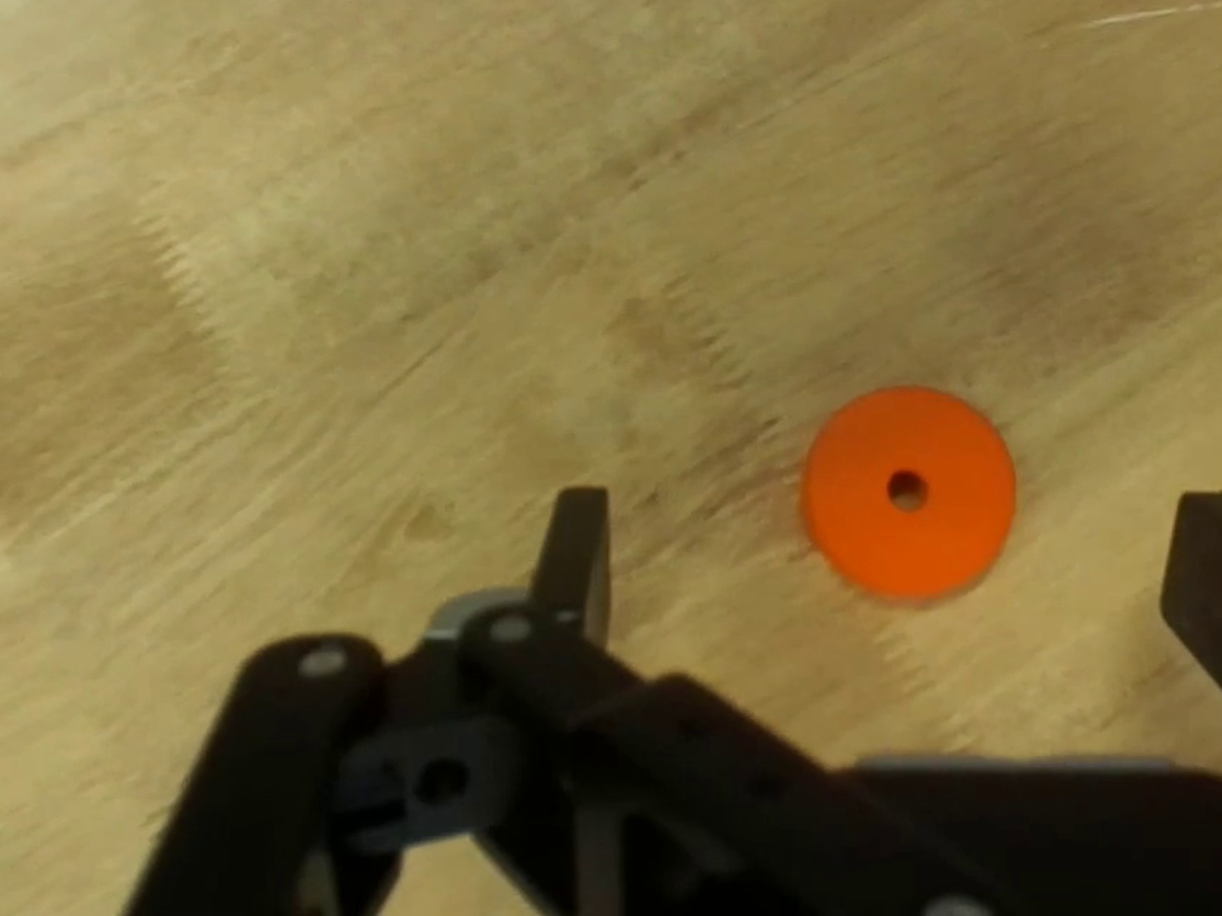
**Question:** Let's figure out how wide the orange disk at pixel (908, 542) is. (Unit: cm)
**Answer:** 3.9cm

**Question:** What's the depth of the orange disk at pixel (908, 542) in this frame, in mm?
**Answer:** 185mm

